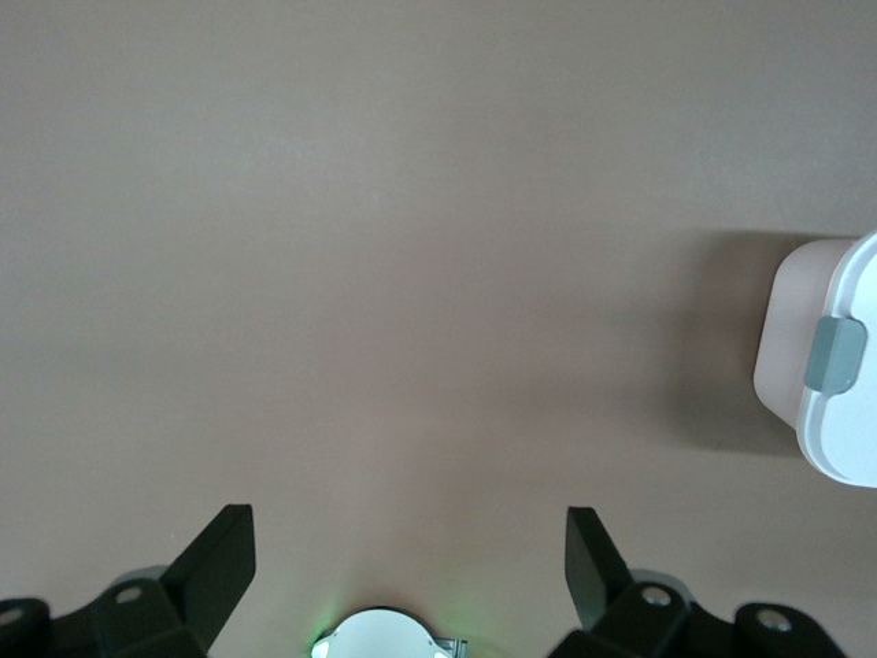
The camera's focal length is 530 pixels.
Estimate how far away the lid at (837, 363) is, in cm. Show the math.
Real span ≈ 18.9 cm
Endpoints: (837, 269), (837, 479)
Apparent span = 479 - 269 = 210 px
Depth = focal length * real span / apparent span = 530 * 18.9 / 210 = 47.7 cm
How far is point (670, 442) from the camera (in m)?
0.633
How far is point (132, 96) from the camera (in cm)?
57.1
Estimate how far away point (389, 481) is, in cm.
65.8
